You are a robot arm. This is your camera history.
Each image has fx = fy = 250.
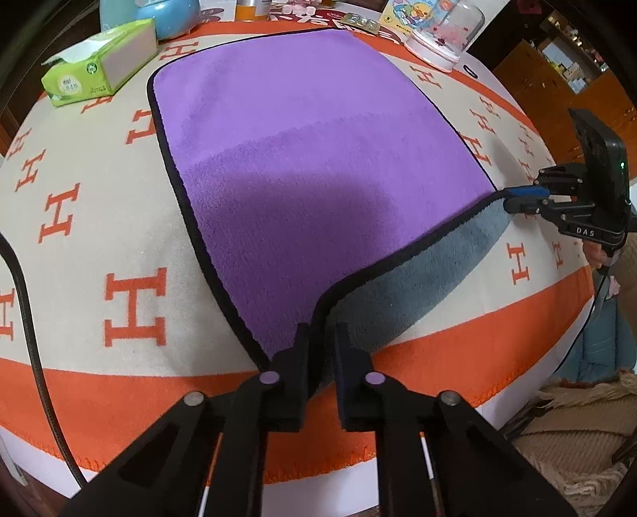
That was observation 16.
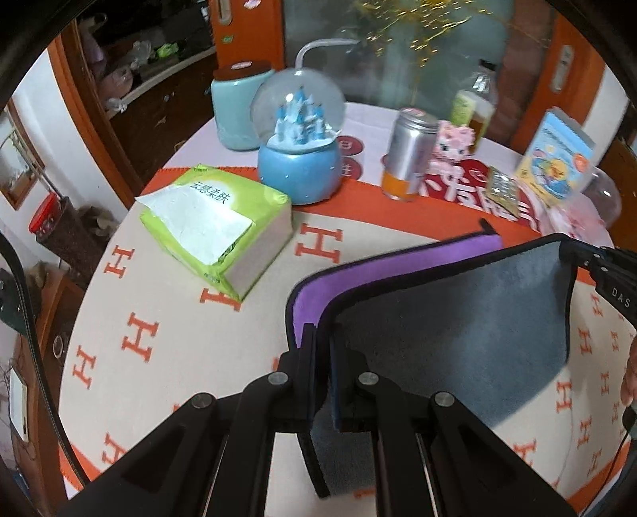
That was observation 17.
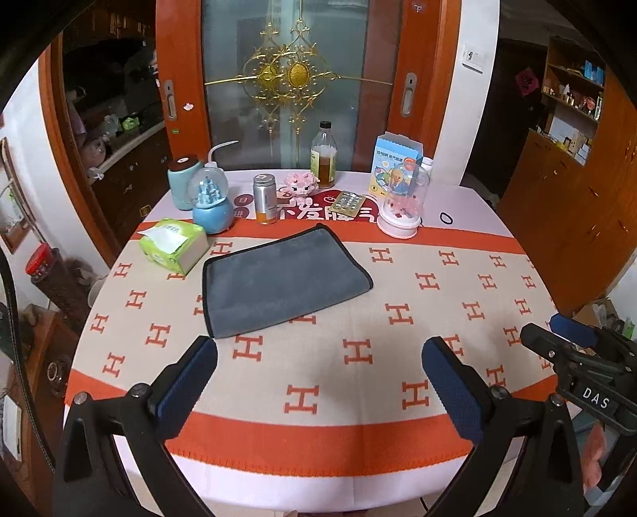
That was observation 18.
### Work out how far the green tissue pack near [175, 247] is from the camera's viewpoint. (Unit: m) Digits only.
0.416

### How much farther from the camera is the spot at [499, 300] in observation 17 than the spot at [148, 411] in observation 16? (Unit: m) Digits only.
0.057

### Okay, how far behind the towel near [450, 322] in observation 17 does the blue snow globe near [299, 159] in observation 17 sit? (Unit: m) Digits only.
0.085

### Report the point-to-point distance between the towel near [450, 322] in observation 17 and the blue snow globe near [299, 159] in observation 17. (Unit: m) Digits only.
0.203

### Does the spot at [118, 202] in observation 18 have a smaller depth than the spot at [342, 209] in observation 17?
no

